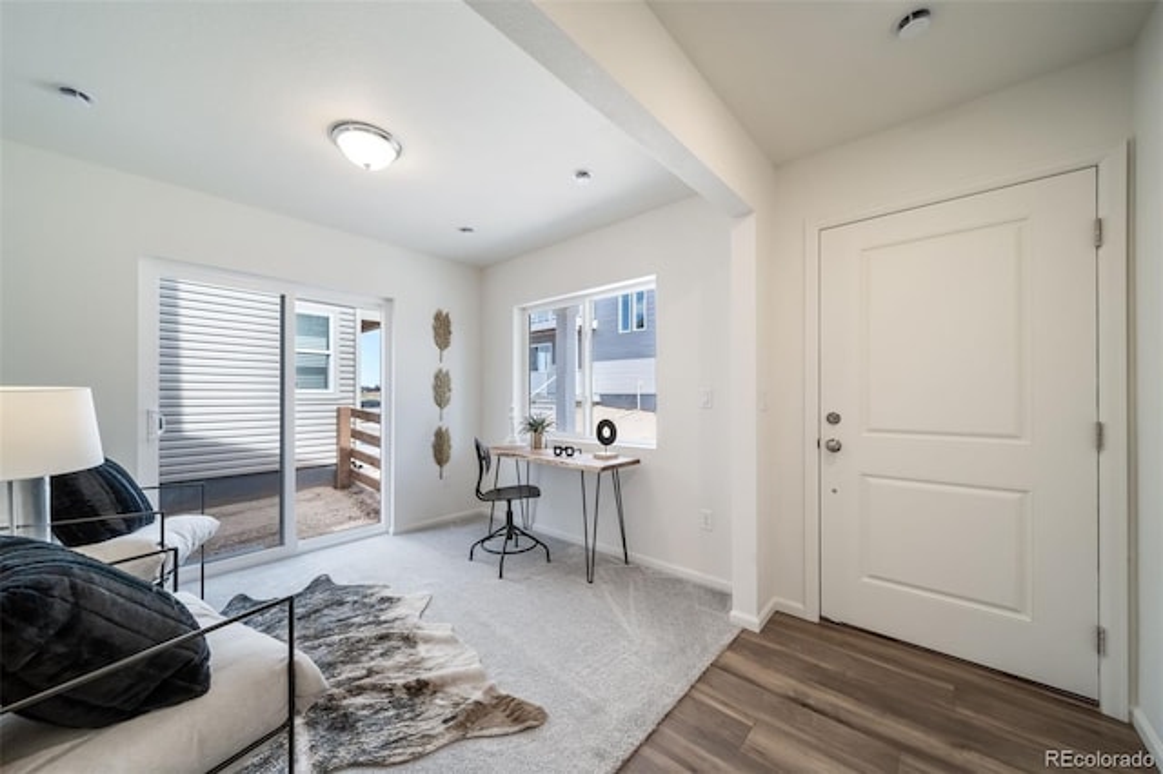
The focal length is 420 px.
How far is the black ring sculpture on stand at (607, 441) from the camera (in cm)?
305.1
